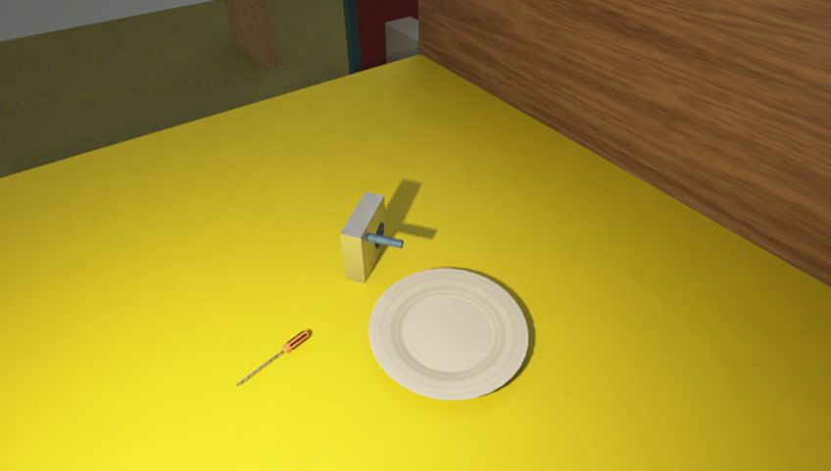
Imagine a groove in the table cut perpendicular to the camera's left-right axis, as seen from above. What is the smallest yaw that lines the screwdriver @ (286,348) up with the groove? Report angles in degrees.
Around 43°

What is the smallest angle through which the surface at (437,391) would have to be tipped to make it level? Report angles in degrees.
Around 13°

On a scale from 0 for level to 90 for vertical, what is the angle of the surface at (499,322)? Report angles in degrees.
Around 18°

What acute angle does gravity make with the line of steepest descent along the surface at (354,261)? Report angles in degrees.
Around 0°

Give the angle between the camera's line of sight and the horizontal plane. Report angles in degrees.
Around 43°

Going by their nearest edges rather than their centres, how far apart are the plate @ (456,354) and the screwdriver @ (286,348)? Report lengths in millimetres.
Around 88 millimeters

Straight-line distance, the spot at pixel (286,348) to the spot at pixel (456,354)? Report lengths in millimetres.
Around 243 millimeters

